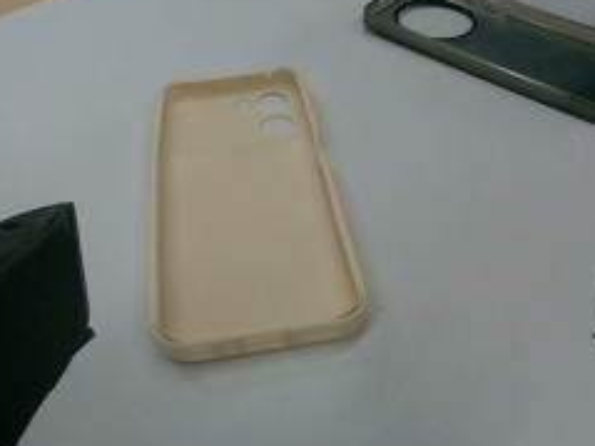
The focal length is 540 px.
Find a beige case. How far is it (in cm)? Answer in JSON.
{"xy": [260, 287], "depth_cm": 21.6}
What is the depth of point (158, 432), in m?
0.176
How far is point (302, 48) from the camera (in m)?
0.350
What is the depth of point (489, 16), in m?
0.367
